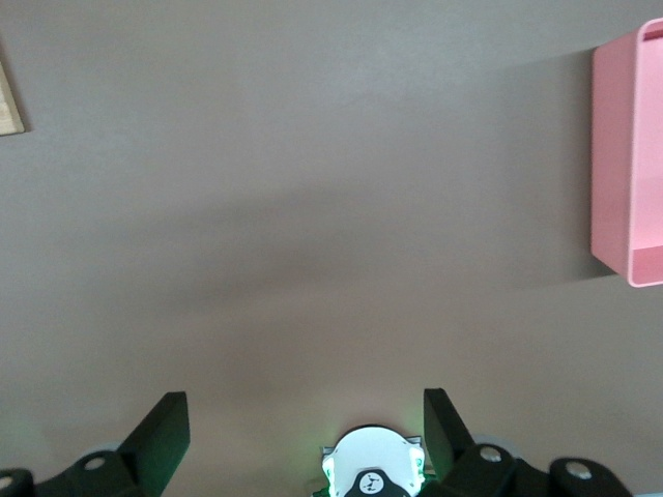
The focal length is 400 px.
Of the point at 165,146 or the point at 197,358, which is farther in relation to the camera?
the point at 197,358

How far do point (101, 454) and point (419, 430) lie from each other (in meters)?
0.71

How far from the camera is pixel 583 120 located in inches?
21.95

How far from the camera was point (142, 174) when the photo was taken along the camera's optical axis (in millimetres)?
598

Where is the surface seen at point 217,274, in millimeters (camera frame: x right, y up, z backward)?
(-188, -40, -644)

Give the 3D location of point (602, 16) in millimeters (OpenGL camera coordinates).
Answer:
(350, 306, -518)

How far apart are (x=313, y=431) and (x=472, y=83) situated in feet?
2.08

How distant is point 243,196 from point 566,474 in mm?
561

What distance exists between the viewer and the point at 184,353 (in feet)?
2.27

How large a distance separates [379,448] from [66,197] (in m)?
0.65

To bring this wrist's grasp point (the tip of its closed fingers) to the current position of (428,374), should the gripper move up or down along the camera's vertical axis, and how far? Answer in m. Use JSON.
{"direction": "down", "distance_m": 0.154}

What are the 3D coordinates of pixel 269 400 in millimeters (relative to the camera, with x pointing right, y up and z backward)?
(-115, -269, -716)

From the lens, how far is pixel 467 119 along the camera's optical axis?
56.2 centimetres

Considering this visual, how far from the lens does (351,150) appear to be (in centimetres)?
58.0

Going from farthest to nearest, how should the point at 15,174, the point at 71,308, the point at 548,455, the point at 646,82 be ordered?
the point at 548,455
the point at 71,308
the point at 15,174
the point at 646,82

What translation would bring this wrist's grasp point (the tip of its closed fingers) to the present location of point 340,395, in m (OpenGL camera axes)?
(0.022, -0.197, -0.544)

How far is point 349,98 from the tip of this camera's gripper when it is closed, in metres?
0.48

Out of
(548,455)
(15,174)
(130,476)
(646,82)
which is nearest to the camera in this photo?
(130,476)

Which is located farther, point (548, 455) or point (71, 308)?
point (548, 455)

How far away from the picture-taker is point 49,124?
580mm

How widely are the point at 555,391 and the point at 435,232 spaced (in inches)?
14.49

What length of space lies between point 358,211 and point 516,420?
479 millimetres

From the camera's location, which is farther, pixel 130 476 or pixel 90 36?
pixel 90 36

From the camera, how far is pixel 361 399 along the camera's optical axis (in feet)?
2.33

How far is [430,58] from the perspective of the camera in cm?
53.9

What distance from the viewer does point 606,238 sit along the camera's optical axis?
567 millimetres

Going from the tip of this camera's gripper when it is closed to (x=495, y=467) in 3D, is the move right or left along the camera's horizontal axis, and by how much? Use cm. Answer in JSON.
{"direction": "right", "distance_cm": 5.1}
